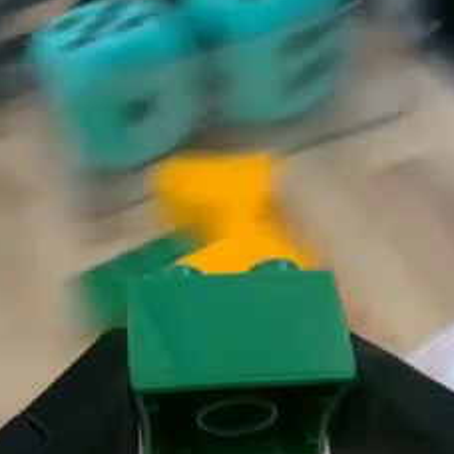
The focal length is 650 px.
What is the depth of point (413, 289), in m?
0.30
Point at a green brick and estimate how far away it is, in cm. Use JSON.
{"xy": [237, 367], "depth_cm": 8.7}
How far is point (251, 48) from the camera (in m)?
0.35
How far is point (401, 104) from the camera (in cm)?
41.4
